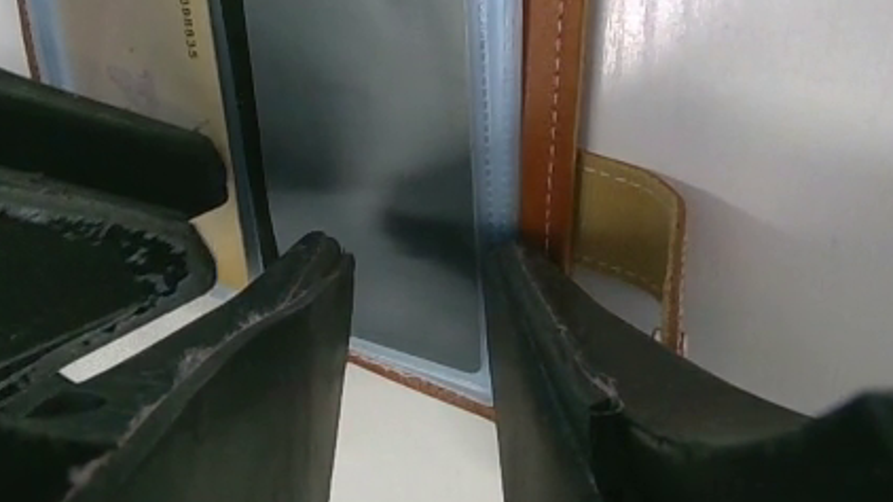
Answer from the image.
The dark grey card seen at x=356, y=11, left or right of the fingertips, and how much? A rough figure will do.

1 centimeter left

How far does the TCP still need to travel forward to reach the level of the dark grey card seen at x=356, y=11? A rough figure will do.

3 centimeters

